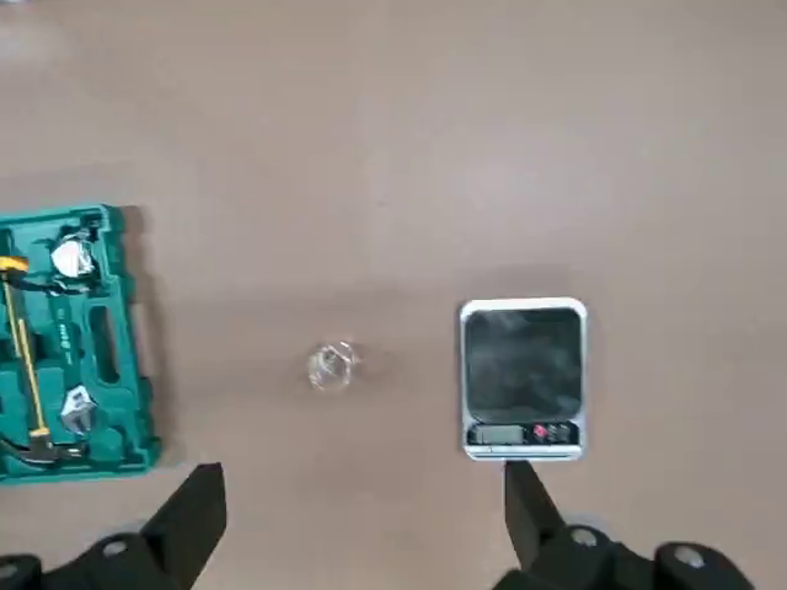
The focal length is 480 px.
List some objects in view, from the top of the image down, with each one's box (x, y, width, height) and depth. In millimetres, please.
green plastic tool case: [0, 204, 160, 279], 587 mm
digital pocket scale: [459, 297, 129, 163], 566 mm
clear glass object: [307, 340, 52, 52], 610 mm

